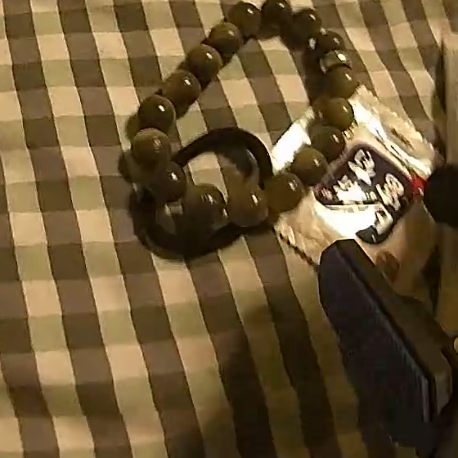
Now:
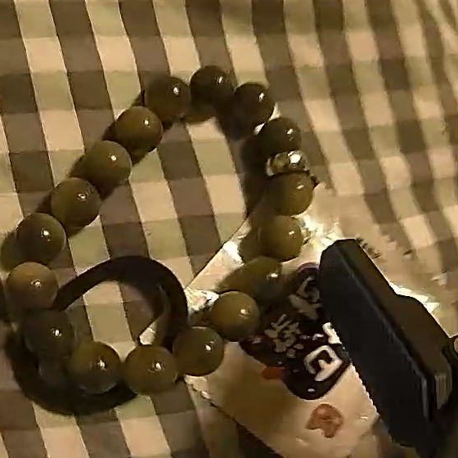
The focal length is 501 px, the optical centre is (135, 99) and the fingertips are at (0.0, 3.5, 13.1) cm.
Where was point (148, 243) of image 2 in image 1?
[236, 121]
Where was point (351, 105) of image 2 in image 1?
[382, 33]
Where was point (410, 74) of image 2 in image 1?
[426, 10]
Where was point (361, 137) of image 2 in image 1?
[392, 56]
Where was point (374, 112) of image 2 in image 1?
[401, 37]
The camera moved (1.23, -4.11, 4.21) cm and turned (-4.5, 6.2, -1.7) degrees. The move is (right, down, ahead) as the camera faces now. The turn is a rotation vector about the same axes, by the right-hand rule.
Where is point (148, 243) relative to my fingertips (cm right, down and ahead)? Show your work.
Same point in image 1: (236, 121)
Lens distortion: small
Corrected for the turn = (236, 121) rotated by (4.5, -6.2, 1.7) degrees = (180, 84)
Parallax in y = 84 - 243 = -159 px
Pixels from centre = 84 - 99 = -15 px
Depth = (focal length · move down - pixels from centre · move ahead) / parallax = (501 · (-4.11) - (-15) · 4.21) / (-159) = (-2059.11 - (-63.15)) / (-159) = -1995.96 / (-159) = 12.6 cm
Right of the camera = (x - centre x) · depth / focal length = (148 - 135) · 12.6 / 501 = 0.3 cm
Down from the camera = (y - centre y) · depth / focal length = (243 - 99) · 12.6 / 501 = 3.6 cm
From the fingertips = (right, down, depth) - fingertips = (0.3, 3.6, 12.6) - (0.0, 3.5, 13.1) = (0.3, 0.1, -0.5) cm
Would the fingertips close on that exact spot? yes
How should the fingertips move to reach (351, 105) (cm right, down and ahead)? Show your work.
Same point in image 1: (382, 33)
Lens distortion: too large to triangulate
Depth ≈ 14.0 cm
Right of the camera ≈ 6.5 cm
Down from the camera ≈ 0.2 cm
From the fingertips = (right, down, depth) - fingertips = (6.5, 0.2, 14.0) - (0.0, 3.5, 13.1) = (6.5, -3.3, 0.9) cm
Would the fingertips close on that exact spot? no
